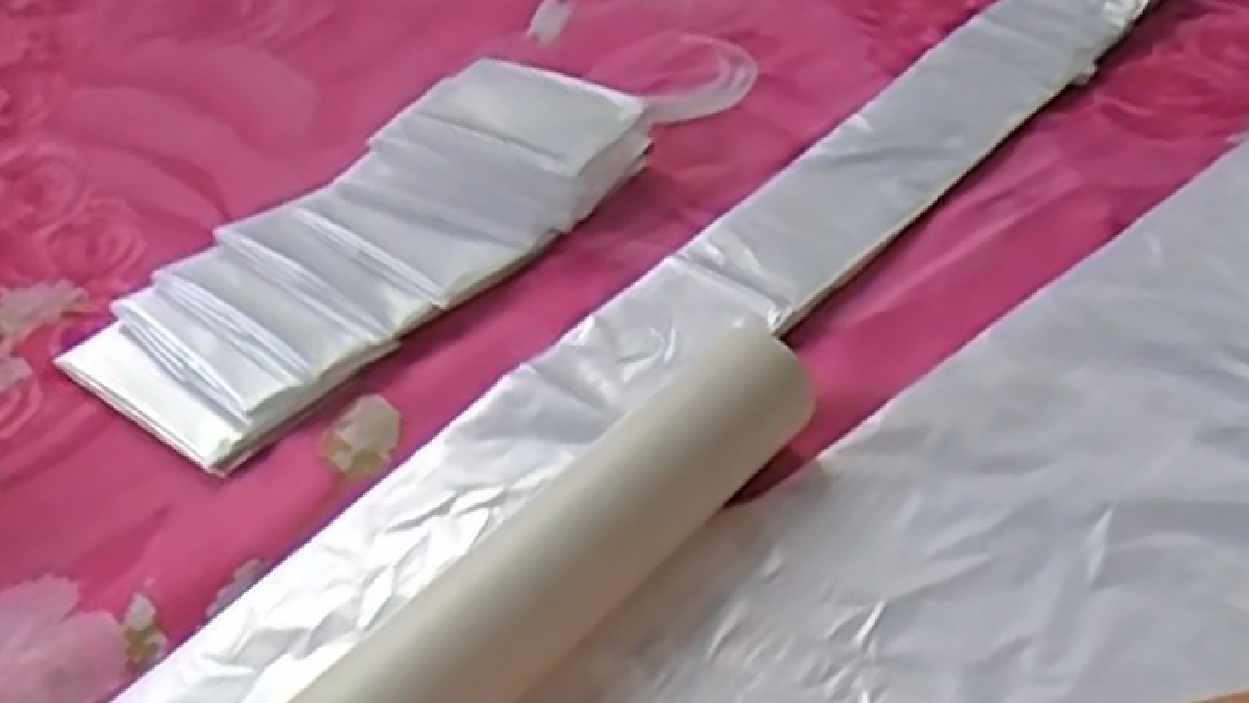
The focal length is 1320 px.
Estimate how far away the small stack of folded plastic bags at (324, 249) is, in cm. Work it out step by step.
Opposite edges: (131, 419), (603, 87)
Physical size ≈ 21.4 cm
Size in the image = √((603 − 131)² + (419 − 87)²) = 577 px
Depth = focal length × physical size / size in the image = 1320 × 21.4 / 577 = 49.0 cm
